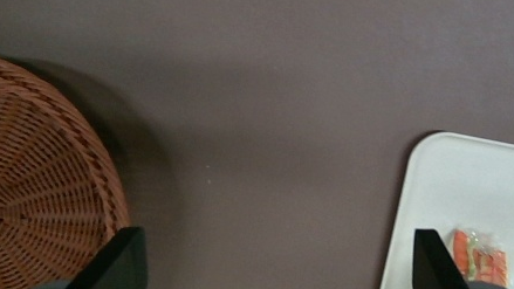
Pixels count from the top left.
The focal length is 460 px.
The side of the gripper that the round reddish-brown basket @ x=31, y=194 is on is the left.
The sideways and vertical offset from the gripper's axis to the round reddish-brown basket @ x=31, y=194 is 24cm left and 8cm down.
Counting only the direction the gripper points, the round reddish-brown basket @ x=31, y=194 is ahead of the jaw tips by 22cm.
